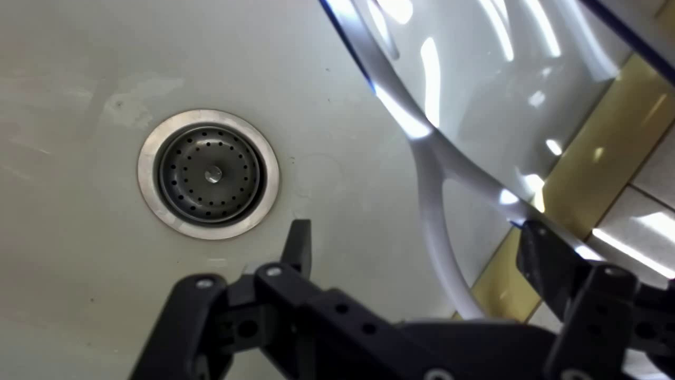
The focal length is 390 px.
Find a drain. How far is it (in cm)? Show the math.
Location: (207, 161)
Opposite edges: (138, 174), (278, 174)
Size in pixels = 278 - 138 = 140 px
True size ~ 10.9 cm
Distance = focal length * true size / size in pixels = 390 * 10.9 / 140 = 30.4 cm
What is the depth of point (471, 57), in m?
0.286
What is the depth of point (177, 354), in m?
0.083
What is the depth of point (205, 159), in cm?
31.5
